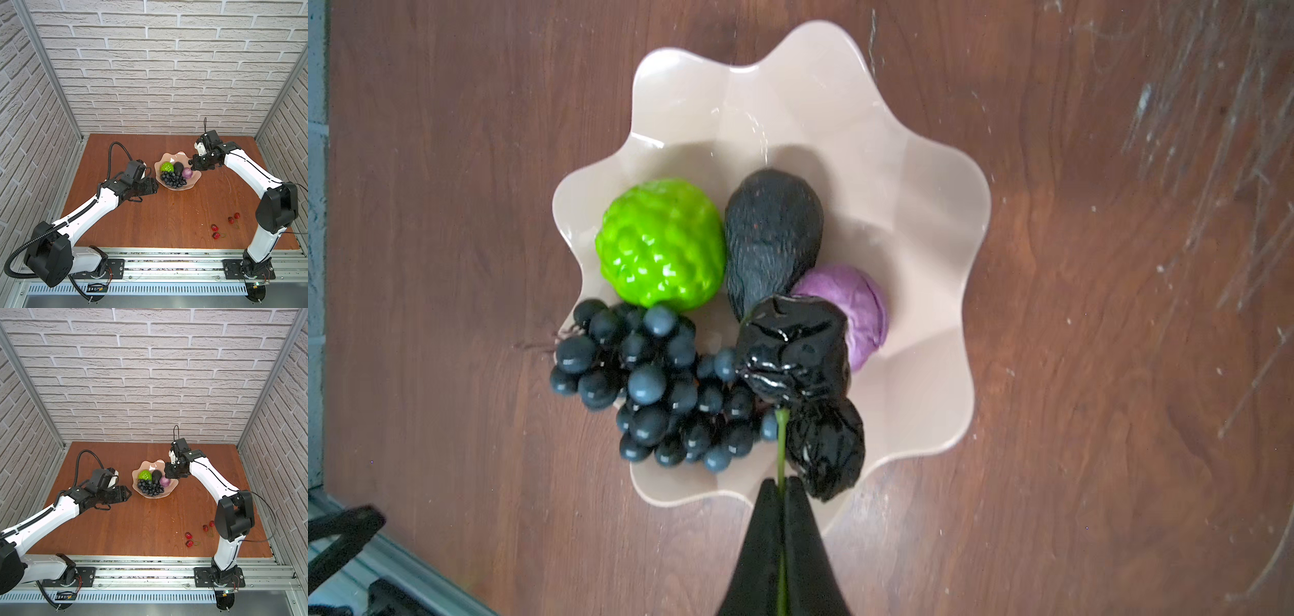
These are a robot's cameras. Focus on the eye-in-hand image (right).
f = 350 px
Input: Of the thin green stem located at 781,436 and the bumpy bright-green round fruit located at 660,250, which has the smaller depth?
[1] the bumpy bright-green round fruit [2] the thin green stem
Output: [2] the thin green stem
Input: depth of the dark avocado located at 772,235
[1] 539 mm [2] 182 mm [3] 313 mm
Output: [2] 182 mm
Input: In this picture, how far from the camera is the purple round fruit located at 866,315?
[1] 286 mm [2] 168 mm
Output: [2] 168 mm
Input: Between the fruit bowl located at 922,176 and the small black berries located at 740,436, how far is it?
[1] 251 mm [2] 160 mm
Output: [2] 160 mm
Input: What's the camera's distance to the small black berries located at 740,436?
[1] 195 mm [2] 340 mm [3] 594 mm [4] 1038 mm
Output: [1] 195 mm
